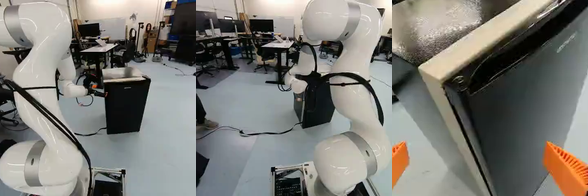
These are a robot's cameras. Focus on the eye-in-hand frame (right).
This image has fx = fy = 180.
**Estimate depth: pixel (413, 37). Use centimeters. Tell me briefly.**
It's about 29.7cm away.

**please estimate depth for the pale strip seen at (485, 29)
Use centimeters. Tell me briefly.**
Close to 27.2cm.

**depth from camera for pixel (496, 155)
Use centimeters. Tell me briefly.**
Maybe 31.6cm.

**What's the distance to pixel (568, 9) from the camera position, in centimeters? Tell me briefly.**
Maybe 31.7cm.

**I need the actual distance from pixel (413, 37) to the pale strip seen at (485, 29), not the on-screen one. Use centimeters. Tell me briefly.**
Straight line: 12.5cm.

